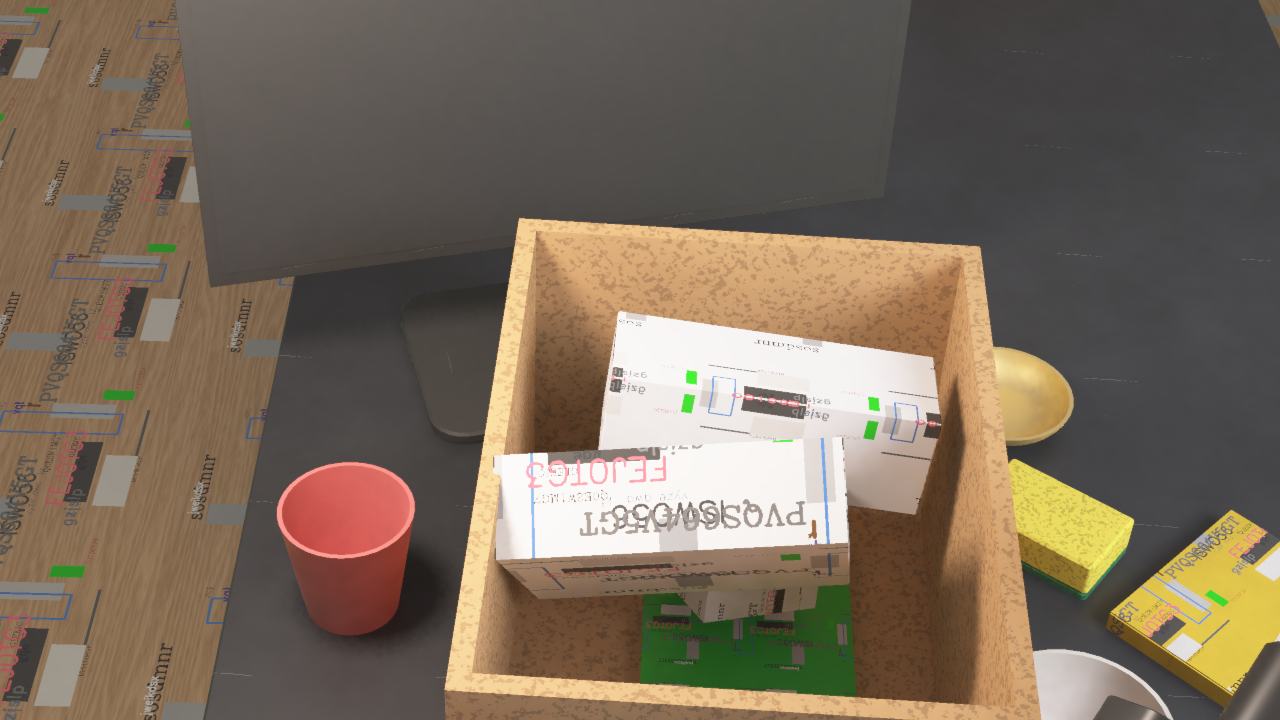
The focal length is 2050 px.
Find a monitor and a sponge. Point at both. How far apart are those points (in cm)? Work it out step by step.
Monitor: at (517, 135), depth ~ 142.4 cm
Sponge: at (1065, 531), depth ~ 139.7 cm
Gap in the image plane ~ 46.5 cm
Depth gap = 142.4 - 139.7 = 2.7 cm
Distance = sqrt(gap in the image plane**2 + depth gap**2) = sqrt(46.5**2 + 2.7**2) = 46.6 cm
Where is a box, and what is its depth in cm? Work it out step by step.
Location: (675, 518)
Edge pixels: (496, 528), (847, 510)
Span in the image = sqrt((847 - 496)**2 + (528 - 510)**2) = 351 px
True span ~ 19.5 cm
Depth = focal length * true span / span in the image = 2050 * 19.5 / 351 = 113.9 cm
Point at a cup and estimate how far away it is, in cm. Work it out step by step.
Location: (348, 526)
Edge pixels: (330, 464), (383, 624)
Span in the image = sqrt((383 - 330)**2 + (624 - 464)**2) = 169 px
True span ~ 11.0 cm
Depth = focal length * true span / span in the image = 2050 * 11.0 / 169 = 133.4 cm
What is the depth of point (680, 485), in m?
1.136
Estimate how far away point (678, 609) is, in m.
1.351
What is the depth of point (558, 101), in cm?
141.5
